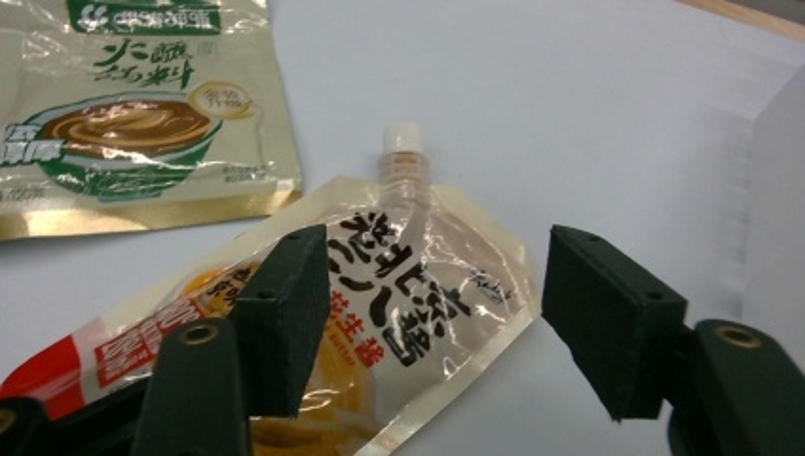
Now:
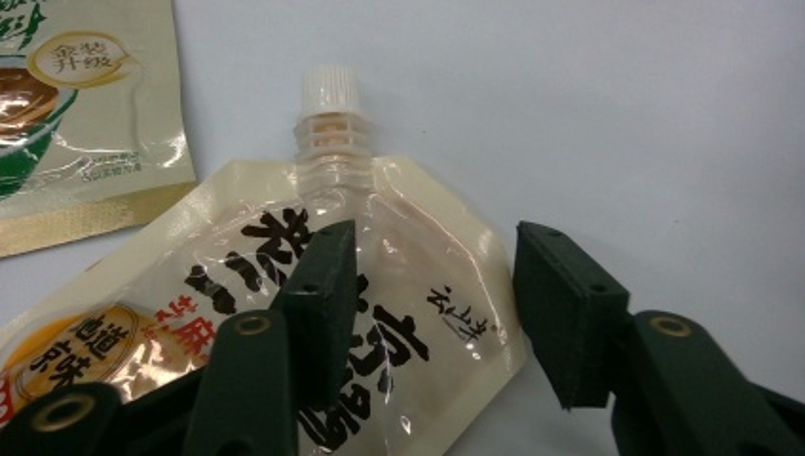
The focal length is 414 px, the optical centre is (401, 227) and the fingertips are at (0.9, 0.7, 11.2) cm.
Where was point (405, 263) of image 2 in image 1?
[452, 255]
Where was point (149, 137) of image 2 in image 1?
[270, 157]
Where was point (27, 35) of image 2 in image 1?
[183, 80]
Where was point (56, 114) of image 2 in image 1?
[208, 135]
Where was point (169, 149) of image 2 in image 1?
[284, 167]
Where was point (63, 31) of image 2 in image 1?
[210, 80]
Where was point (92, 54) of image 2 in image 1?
[229, 97]
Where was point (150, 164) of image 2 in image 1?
[271, 176]
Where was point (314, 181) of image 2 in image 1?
[392, 195]
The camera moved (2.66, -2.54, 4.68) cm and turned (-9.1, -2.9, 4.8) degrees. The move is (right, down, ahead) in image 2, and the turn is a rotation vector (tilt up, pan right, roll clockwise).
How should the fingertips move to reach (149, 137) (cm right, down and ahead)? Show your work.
In image 1: (270, 157)
Lens distortion: small
With the camera's turn undone = (270, 157) rotated by (9.1, 2.9, -4.8) degrees = (280, 99)
Disparity in x = 280 - 149 = 131 px
Pixels from centre = 280 - 401 = -121 px
Depth = (focal length * move right - pixels from centre * move ahead) / disparity = (414 * 2.66 - (-121) * 4.68) / 131 = (1101.24 - (-566.28)) / 131 = 1667.52 / 131 = 12.7 cm
Right of the camera = (x - centre x) * depth / focal length = (149 - 401) * 12.7 / 414 = -7.7 cm
Down from the camera = (y - centre y) * depth / focal length = (137 - 227) * 12.7 / 414 = -2.8 cm
Offset = (right, down, depth) - fingertips = (-7.7, -2.8, 12.7) - (0.9, 0.7, 11.2) = (-8.6, -3.5, 1.5) cm
Would the fingertips close on that exact spot? no
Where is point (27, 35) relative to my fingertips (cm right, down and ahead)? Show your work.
In image 1: (183, 80)
Lens distortion: small
With the camera's turn undone = (183, 80) rotated by (9.1, 2.9, -4.8) degrees = (181, 26)
Disparity in x = 181 - 27 = 154 px
Pixels from centre = 181 - 401 = -220 px
Depth = (focal length * move right - pixels from centre * move ahead) / disparity = (414 * 2.66 - (-220) * 4.68) / 154 = (1101.24 - (-1029.6)) / 154 = 2130.84 / 154 = 13.8 cm
Right of the camera ≈ -12.6 cm
Down from the camera ≈ -6.5 cm
Offset = (right, down, depth) - fingertips = (-12.6, -6.5, 13.8) - (0.9, 0.7, 11.2) = (-13.5, -7.2, 2.6) cm
Would the fingertips close on that exact spot? no
